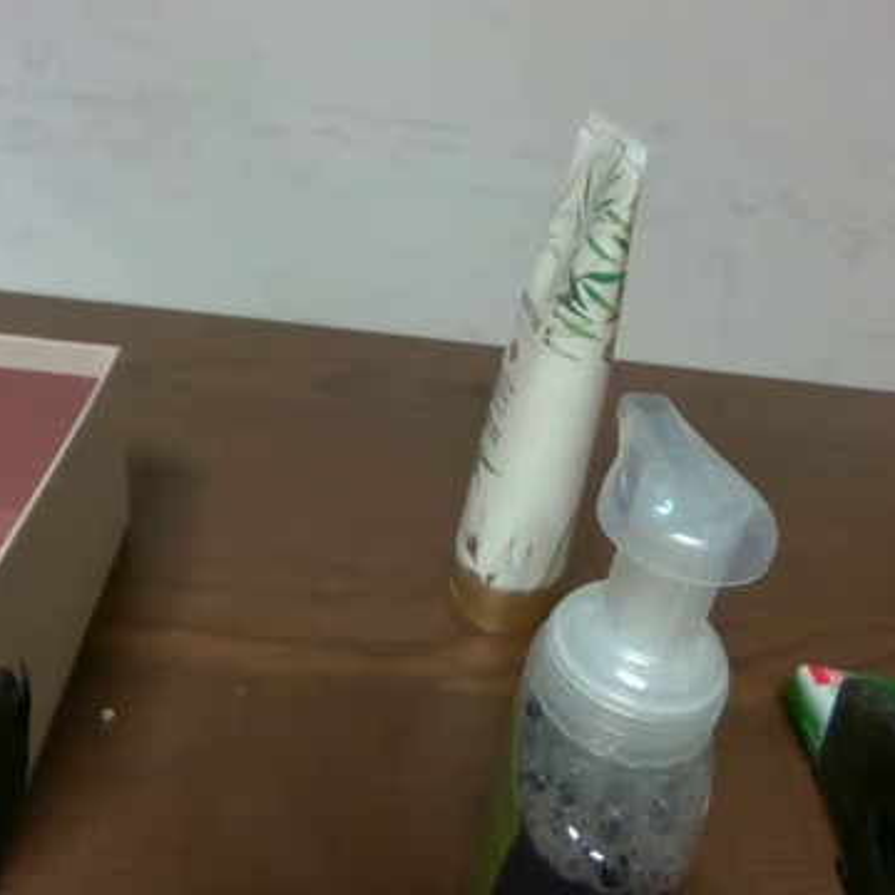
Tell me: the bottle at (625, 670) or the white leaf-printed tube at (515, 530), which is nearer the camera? the bottle
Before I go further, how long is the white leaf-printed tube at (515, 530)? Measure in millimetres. 206 mm
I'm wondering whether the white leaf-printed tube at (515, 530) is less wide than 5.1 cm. yes
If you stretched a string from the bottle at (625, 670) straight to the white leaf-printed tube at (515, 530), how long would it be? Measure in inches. 6.3 in
